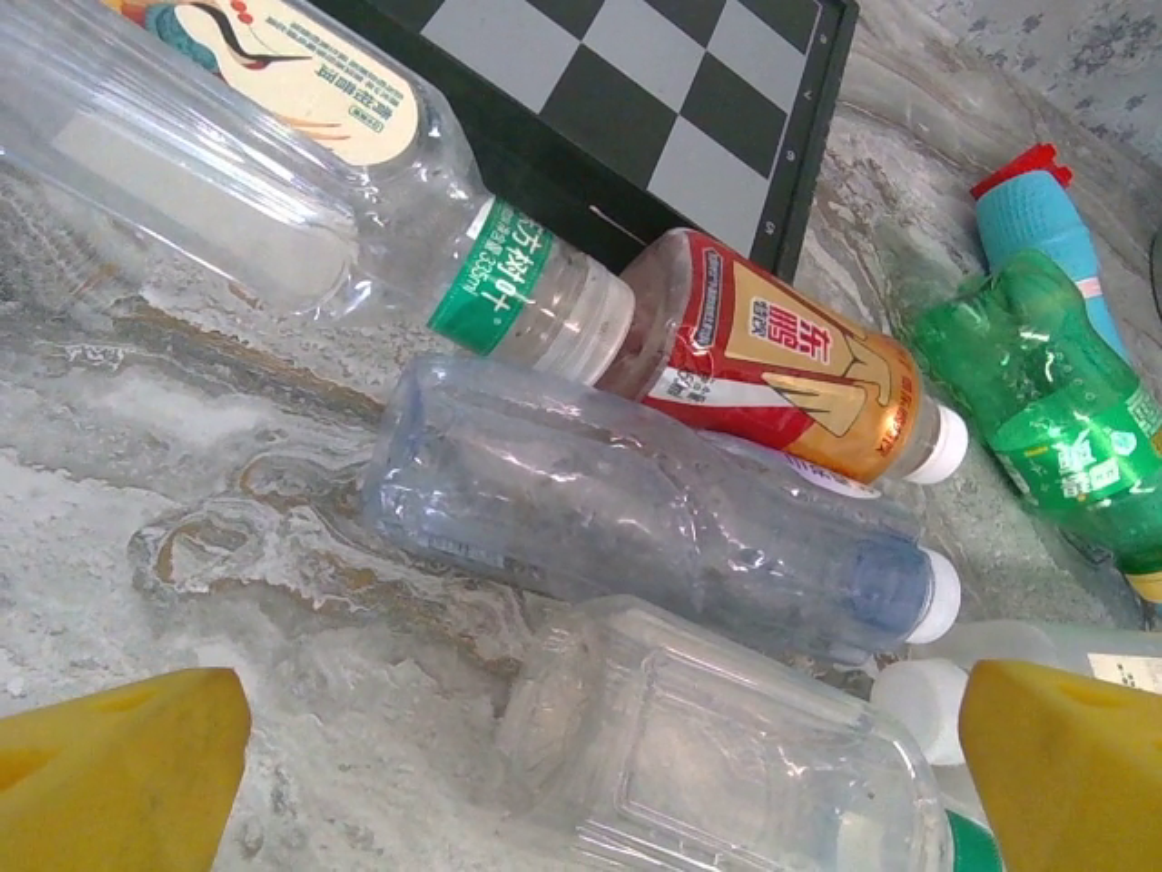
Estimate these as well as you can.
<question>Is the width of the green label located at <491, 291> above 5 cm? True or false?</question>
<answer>False.</answer>
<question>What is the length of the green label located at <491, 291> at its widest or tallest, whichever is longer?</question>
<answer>3.8 cm.</answer>
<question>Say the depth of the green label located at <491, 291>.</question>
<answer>18.2 cm.</answer>
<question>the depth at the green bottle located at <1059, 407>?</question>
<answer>28.5 cm.</answer>
